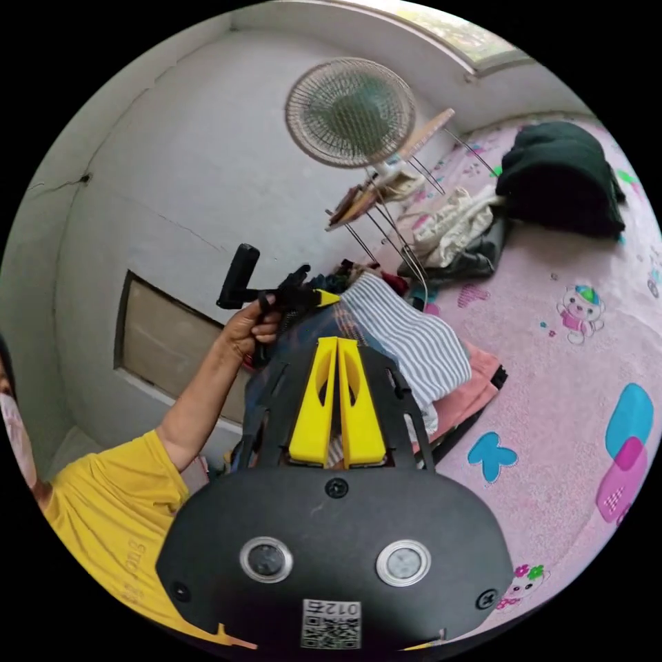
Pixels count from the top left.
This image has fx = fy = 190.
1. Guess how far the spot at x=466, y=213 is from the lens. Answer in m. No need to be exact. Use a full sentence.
From the viewpoint of this photo, the spot at x=466, y=213 is 0.40 metres away.
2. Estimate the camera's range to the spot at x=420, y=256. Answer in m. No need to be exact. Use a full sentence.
The range from the camera to the spot at x=420, y=256 is 0.57 metres.
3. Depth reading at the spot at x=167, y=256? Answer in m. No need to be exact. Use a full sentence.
The distance between the lens and the spot at x=167, y=256 is 0.84 metres.
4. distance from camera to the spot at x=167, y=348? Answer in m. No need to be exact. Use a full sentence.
Along the camera's viewing axis, the spot at x=167, y=348 is 1.06 metres out.
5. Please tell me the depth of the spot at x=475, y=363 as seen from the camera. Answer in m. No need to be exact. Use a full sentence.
The spot at x=475, y=363 has a depth from the camera of 0.22 metres.
